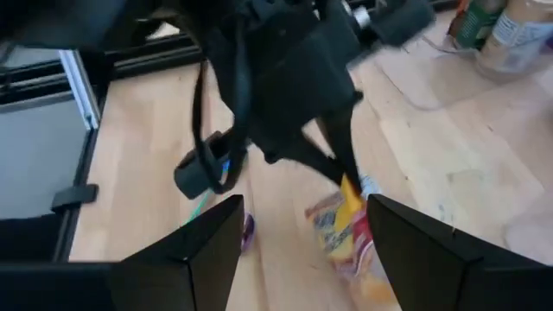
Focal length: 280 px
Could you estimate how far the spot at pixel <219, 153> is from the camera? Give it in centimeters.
17.8 cm

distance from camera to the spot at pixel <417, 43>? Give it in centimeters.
45.8 cm

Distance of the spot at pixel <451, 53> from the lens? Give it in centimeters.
43.7 cm

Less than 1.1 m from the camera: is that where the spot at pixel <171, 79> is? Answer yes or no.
yes

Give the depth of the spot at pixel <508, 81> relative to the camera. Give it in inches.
15.6 in

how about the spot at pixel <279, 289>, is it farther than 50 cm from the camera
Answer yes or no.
no

